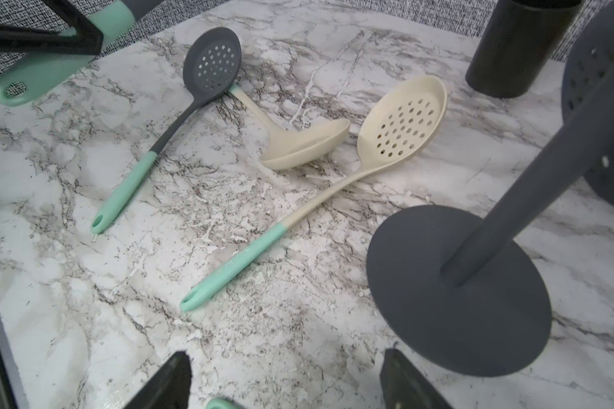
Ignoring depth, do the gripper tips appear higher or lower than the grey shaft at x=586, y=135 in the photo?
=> lower
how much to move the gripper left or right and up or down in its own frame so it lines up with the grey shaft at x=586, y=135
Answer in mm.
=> 126 mm right, 63 mm up
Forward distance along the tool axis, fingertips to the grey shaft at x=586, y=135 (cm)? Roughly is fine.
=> 6 cm
